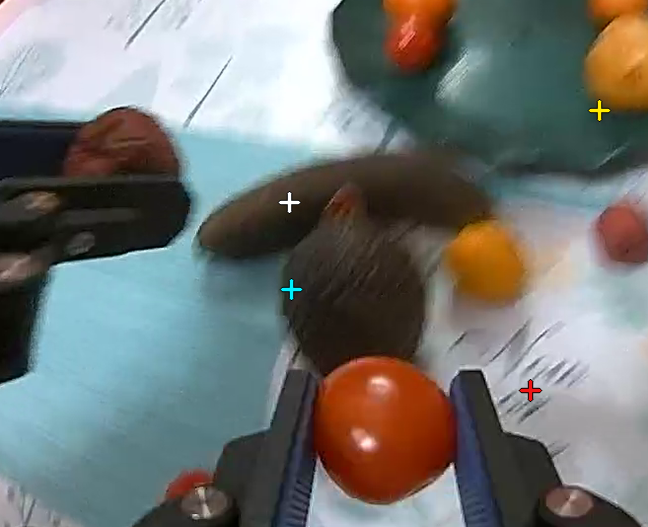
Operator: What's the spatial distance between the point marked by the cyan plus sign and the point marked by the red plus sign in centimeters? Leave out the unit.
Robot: 10.9
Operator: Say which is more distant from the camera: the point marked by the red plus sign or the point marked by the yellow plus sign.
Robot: point marked by the yellow plus sign
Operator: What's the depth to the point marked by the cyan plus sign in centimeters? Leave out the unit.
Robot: 23.1
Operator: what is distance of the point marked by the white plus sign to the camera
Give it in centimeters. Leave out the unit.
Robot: 28.1
